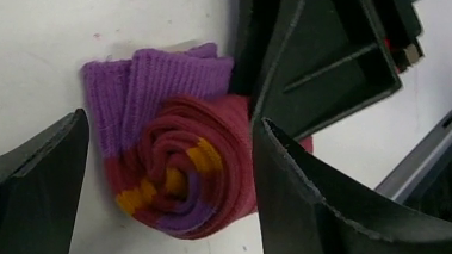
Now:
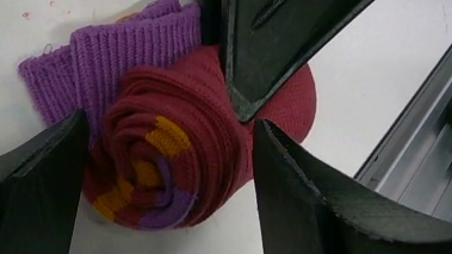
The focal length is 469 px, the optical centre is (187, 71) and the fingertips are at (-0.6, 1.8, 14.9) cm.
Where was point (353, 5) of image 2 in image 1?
[363, 99]
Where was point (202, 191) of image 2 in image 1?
[220, 208]
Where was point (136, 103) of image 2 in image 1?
[181, 122]
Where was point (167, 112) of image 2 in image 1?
[207, 137]
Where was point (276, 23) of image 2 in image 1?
[299, 94]
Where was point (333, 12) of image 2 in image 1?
[345, 100]
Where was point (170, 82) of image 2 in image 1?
[210, 115]
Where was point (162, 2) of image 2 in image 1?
[204, 49]
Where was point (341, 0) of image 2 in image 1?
[354, 93]
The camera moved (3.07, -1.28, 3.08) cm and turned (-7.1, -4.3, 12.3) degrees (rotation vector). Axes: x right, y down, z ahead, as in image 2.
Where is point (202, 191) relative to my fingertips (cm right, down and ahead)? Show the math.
Match in image 1: (220, 208)
Lens distortion: small
Without the rotation = (220, 208) rotated by (7.1, 4.3, -12.3) degrees = (276, 135)
Disparity in x = 276 − 202 = 74 px
Pixels from centre = 276 − 187 = 89 px
Depth = (focal length × move right − pixels from centre × move ahead) / disparity = (469 × 3.07 − 89 × 3.08) / 74 = (1439.83 − 274.12) / 74 = 1165.71 / 74 = 15.8 cm
Right of the camera = (x − centre x) × depth / focal length = (202 − 187) × 15.8 / 469 = 0.5 cm
Down from the camera = (y − centre y) × depth / focal length = (191 − 71) × 15.8 / 469 = 4.0 cm
From the fingertips = (right, down, depth) − fingertips = (0.5, 4.0, 15.8) − (-0.6, 1.8, 14.9) = (1.1, 2.2, 0.9) cm
If I closed now, would that point be between the fingertips? no
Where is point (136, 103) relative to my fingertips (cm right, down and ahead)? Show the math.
Match in image 1: (181, 122)
Lens distortion: small
Without the rotation = (181, 122) rotated by (7.1, 4.3, -12.3) degrees = (221, 60)
Disparity in x = 221 − 136 = 85 px
Pixels from centre = 221 − 187 = 34 px
Depth = (focal length × move right − pixels from centre × move ahead) / disparity = (469 × 3.07 − 34 × 3.08) / 85 = (1439.83 − 104.72) / 85 = 1335.11 / 85 = 15.7 cm
Right of the camera = (x − centre x) × depth / focal length = (136 − 187) × 15.7 / 469 = -1.7 cm
Down from the camera = (y − centre y) × depth / focal length = (103 − 71) × 15.7 / 469 = 1.1 cm
From the fingertips = (right, down, depth) − fingertips = (-1.7, 1.1, 15.7) − (-0.6, 1.8, 14.9) = (-1.1, -0.7, 0.8) cm
If I closed now, would that point be between the fingertips? maybe
